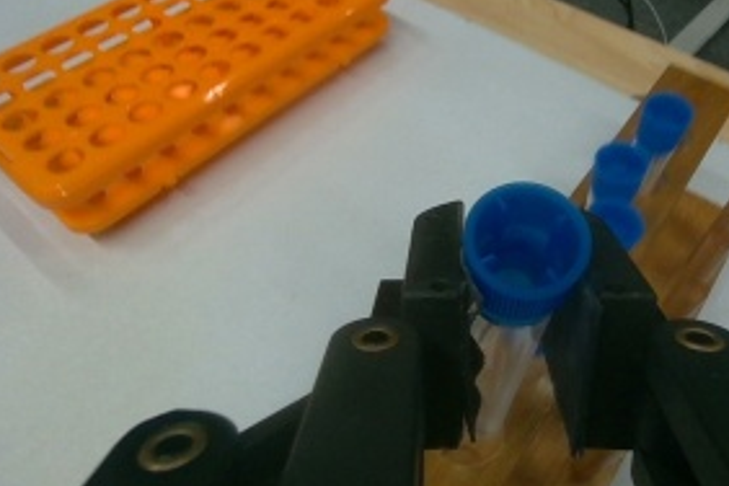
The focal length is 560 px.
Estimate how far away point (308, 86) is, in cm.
35.8
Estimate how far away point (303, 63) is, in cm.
36.0
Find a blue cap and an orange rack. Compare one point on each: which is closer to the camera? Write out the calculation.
Blue cap: pixel (528, 233), depth ≈ 8.5 cm
Orange rack: pixel (117, 99), depth ≈ 30.5 cm
Compare the depths: 8.5 < 30.5
Answer: blue cap
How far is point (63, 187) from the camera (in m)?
0.263
